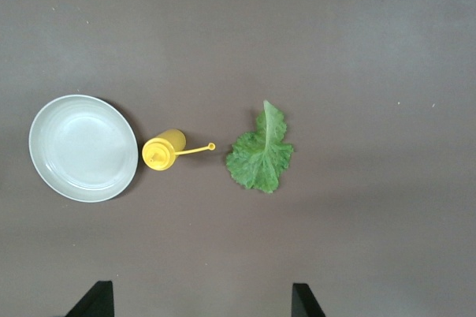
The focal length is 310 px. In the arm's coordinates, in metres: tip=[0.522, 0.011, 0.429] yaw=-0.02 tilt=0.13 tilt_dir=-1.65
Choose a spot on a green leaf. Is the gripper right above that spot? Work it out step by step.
Green leaf: at (258, 159)
Spot straight below the gripper: (219, 156)
Offset right in the image ~ 0.071 m
Offset up in the image ~ -0.005 m
Image right, in the arm's axes = (cos(yaw), sin(yaw)) = (cos(-0.02), sin(-0.02)) = (1.000, -0.020)
Image up, in the arm's axes = (-sin(yaw), cos(yaw)) = (0.020, 1.000)
Move = offset right * image right + offset up * image up = 0.071 * (1.000, -0.020) + (-0.005) * (0.020, 1.000) = (0.071, -0.006) m
New position = tip + move = (0.522, 0.011) + (0.071, -0.006) = (0.593, 0.005) m
Length of the move = sqrt(0.071**2 + (-0.006)**2) = 0.071 m
Lined up (within 0.02 m)? 0.071 >= 0.02, so no
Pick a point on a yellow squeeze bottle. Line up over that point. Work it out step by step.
Yellow squeeze bottle: at (163, 149)
Spot straight below the gripper: (219, 156)
Offset right in the image ~ -0.075 m
Offset up in the image ~ 0.037 m
Image right, in the arm's axes = (cos(yaw), sin(yaw)) = (cos(-0.02), sin(-0.02)) = (1.000, -0.020)
Image up, in the arm's axes = (-sin(yaw), cos(yaw)) = (0.020, 1.000)
Move = offset right * image right + offset up * image up = -0.075 * (1.000, -0.020) + 0.037 * (0.020, 1.000) = (-0.074, 0.038) m
New position = tip + move = (0.522, 0.011) + (-0.074, 0.038) = (0.448, 0.049) m
Length of the move = sqrt((-0.074)**2 + 0.038**2) = 0.083 m
Lined up already (within 0.02 m)? 0.083 >= 0.02, so no
